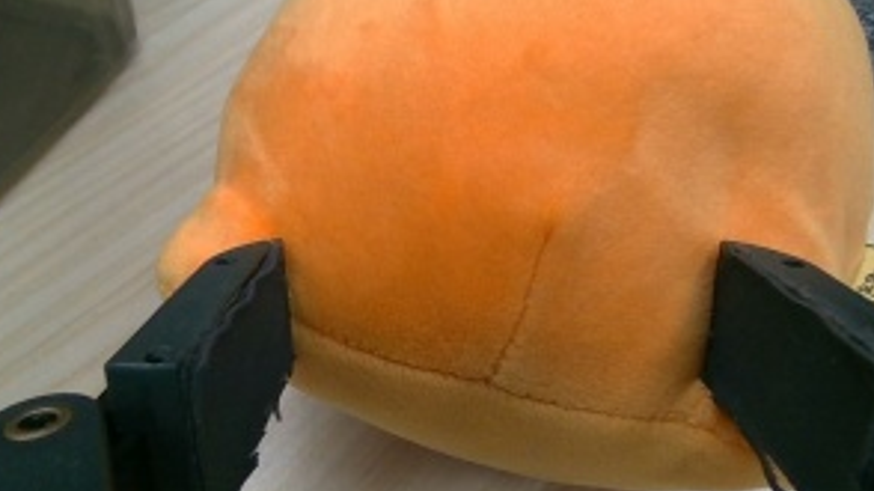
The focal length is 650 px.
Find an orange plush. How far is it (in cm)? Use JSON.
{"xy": [551, 99], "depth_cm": 8.8}
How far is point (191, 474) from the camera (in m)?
0.067
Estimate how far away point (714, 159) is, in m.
0.092
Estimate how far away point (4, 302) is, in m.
0.174
